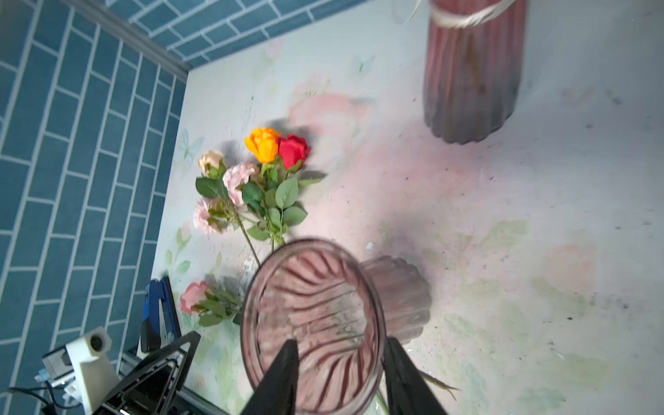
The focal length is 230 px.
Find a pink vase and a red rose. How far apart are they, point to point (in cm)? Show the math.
Pink vase: at (473, 56), depth ≈ 19.7 cm
Red rose: at (294, 149), depth ≈ 38.6 cm
Gap in the image plane ≈ 18.8 cm
Depth gap = 38.6 - 19.7 = 18.9 cm
Distance = √(gap in the image plane² + depth gap²) = √(18.8² + 18.9²) = 26.7 cm
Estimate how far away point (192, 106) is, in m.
0.618
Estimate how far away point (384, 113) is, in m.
0.371
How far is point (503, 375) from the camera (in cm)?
26.0
